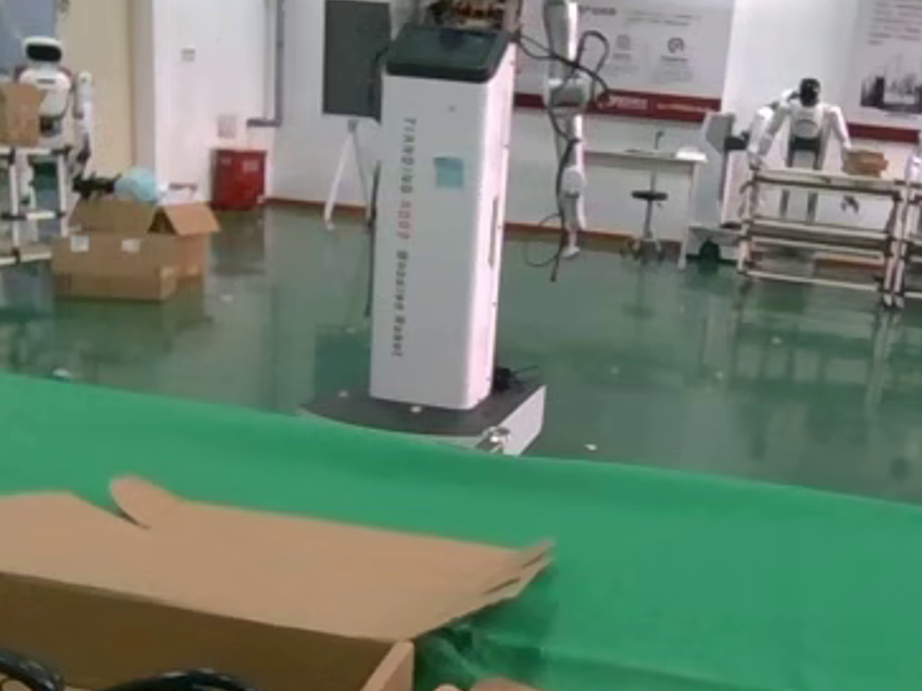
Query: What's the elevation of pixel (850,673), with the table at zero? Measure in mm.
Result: Approximately 0 millimetres.
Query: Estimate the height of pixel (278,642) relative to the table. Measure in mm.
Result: Approximately 44 millimetres.
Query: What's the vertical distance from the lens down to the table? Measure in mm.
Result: Approximately 291 millimetres.
